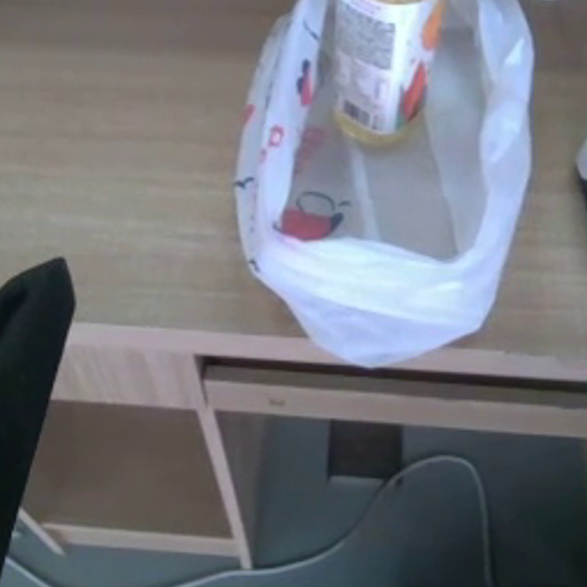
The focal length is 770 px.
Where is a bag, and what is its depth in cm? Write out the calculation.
Location: (377, 197)
Opposite edges: (242, 146), (531, 152)
Span in the image = sqrt((531 - 242)**2 + (152 - 146)**2) = 289 px
True span ~ 19.1 cm
Distance from the camera = focal length * true span / span in the image = 770 * 19.1 / 289 = 50.9 cm
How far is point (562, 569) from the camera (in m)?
1.094
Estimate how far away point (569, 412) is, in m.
0.566
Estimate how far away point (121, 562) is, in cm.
111.4
